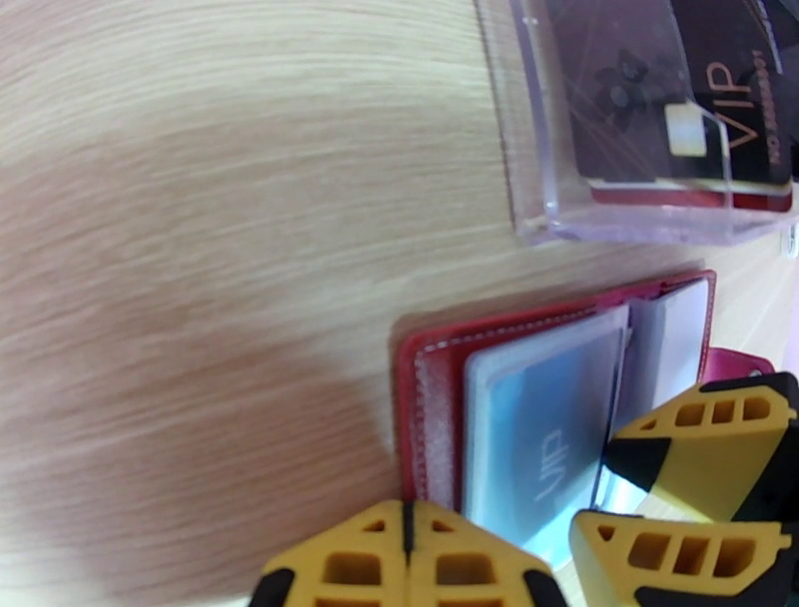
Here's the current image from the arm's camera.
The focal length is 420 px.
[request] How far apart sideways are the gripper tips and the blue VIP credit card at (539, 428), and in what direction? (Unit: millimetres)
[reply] 31 mm to the right
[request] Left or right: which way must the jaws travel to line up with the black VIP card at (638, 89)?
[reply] Right
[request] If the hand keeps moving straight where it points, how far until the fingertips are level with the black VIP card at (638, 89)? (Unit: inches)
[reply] 0.9 in
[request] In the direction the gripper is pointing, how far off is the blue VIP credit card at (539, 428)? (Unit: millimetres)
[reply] 16 mm
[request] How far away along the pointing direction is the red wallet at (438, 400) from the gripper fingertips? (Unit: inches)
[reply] 0.5 in
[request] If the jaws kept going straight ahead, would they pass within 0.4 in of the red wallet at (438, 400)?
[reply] No
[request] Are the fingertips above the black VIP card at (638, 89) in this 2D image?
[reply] No
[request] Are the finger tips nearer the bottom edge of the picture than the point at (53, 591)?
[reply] No
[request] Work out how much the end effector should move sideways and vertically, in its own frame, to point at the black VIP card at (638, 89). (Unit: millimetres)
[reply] 47 mm to the right, 95 mm up
